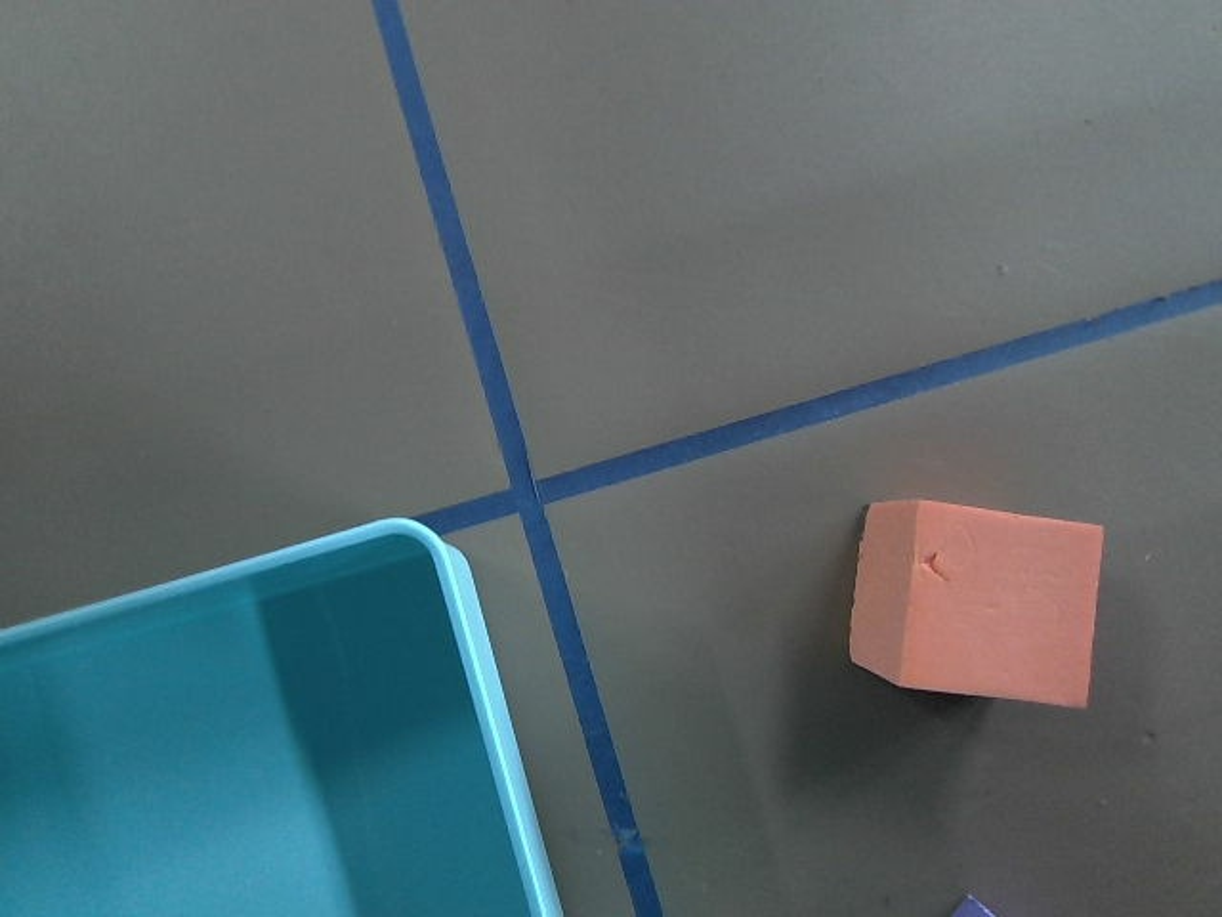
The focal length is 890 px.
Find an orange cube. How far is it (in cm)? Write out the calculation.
Position in the image: (980, 600)
Opposite edges: (853, 586), (1096, 615)
Size in pixels = √((1096 − 853)² + (615 − 586)²) = 245 px
True size ≈ 8.2 cm
Distance from the camera = focal length × true size ÷ size in pixels = 890 × 8.2 ÷ 245 = 29.8 cm
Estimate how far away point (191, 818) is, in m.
0.329
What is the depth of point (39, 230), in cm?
34.1
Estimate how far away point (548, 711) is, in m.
0.338
